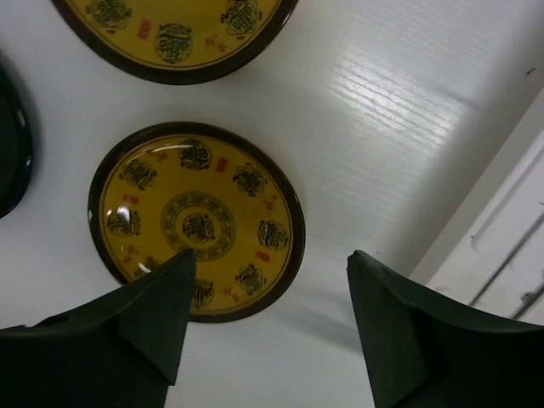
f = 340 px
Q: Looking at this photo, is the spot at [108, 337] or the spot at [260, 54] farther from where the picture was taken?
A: the spot at [260, 54]
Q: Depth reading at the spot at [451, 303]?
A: 8.7 cm
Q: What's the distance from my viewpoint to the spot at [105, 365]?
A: 7.0 cm
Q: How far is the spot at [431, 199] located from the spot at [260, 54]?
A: 14.2 cm
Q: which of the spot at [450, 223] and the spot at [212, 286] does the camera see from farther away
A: the spot at [212, 286]
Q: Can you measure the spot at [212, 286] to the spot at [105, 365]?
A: 18.9 cm
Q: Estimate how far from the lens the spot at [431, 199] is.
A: 22.0 cm
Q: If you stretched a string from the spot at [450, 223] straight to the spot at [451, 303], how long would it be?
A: 15.3 cm
